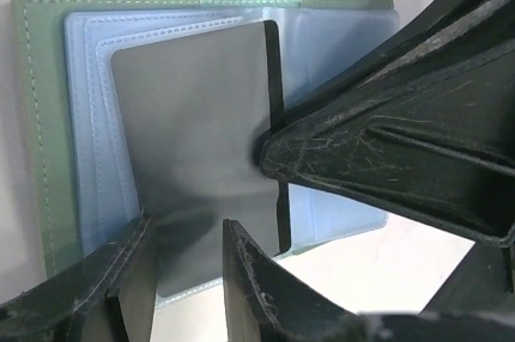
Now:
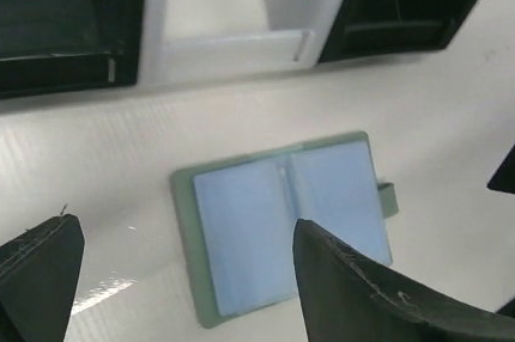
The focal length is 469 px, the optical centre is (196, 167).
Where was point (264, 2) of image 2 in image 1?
out of view
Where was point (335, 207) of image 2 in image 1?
hidden
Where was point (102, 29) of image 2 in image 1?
out of view
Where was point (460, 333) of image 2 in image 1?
on the gripper
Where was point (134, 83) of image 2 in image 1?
out of view
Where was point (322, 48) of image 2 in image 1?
out of view
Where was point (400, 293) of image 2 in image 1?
on the gripper
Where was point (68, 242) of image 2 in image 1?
on the gripper
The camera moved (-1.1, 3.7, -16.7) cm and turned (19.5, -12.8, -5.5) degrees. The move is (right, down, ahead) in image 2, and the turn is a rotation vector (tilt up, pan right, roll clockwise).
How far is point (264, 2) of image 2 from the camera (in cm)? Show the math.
Same point in image 1: out of view, so can't triangulate
Estimated depth ≈ 32.5 cm
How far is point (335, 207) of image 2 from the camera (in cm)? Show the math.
Same point in image 1: hidden, so can't triangulate
Estimated depth ≈ 33.3 cm
